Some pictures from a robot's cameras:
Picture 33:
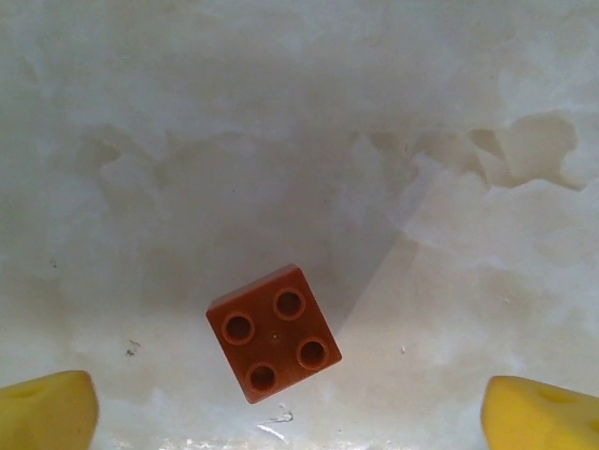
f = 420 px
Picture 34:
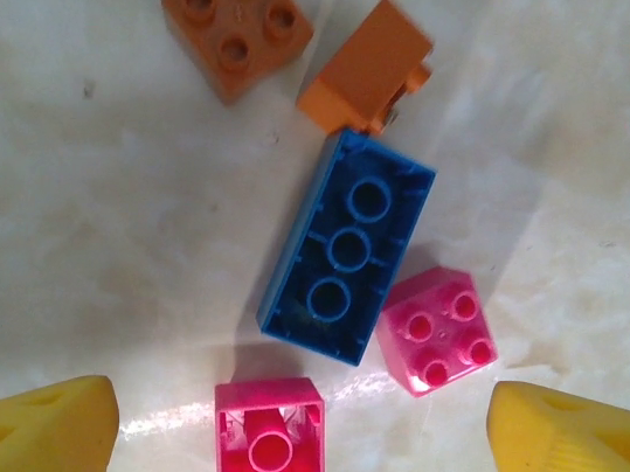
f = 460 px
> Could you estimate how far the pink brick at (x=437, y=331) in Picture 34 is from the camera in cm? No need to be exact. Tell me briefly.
The camera is 15 cm from the pink brick at (x=437, y=331) in Picture 34.
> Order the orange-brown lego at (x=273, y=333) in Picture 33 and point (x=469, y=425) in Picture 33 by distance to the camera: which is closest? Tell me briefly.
The orange-brown lego at (x=273, y=333) in Picture 33, by the look of it.
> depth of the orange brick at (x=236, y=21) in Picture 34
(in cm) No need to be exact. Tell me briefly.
The camera is 13 cm from the orange brick at (x=236, y=21) in Picture 34.
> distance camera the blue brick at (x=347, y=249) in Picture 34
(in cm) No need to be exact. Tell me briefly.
14 cm, roughly.
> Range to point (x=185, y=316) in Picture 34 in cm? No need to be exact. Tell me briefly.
The depth is 15 cm.
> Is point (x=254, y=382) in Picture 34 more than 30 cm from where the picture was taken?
No
